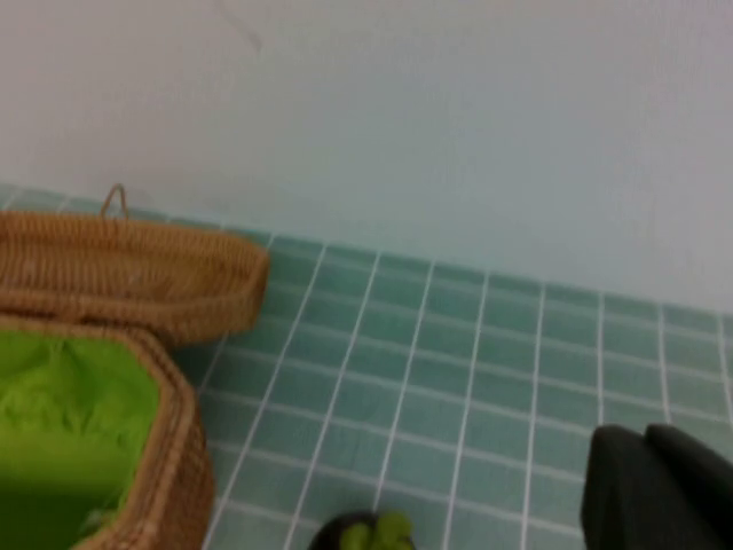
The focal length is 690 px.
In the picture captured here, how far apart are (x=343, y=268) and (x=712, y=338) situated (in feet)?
0.98

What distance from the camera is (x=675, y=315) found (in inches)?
22.07

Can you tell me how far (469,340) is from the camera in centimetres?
53.3

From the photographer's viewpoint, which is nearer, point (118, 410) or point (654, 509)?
point (654, 509)

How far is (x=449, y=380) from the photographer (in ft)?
1.67

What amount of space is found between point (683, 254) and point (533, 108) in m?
0.17

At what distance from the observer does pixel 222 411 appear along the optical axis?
483 millimetres

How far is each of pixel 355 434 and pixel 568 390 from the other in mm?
162

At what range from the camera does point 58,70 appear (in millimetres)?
526

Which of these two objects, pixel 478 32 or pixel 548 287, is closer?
pixel 478 32

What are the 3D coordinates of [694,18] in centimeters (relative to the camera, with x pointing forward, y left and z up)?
(40.5, -19.7, 15.4)

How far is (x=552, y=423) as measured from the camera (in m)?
0.49

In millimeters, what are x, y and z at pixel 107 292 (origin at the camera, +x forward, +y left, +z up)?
(526, 190, -8)

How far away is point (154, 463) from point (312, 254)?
0.908 feet

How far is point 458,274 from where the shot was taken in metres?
0.58

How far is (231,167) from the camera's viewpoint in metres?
0.56

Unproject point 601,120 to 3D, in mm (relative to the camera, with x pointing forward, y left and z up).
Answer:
(464, -164, 108)

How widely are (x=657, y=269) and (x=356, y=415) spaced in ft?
0.88

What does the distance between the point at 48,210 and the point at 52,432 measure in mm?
255

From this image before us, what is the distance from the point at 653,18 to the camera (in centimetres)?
41.0

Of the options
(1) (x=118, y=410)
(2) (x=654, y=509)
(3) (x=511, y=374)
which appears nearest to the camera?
(2) (x=654, y=509)

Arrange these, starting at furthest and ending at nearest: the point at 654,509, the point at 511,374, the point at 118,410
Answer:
the point at 511,374
the point at 118,410
the point at 654,509
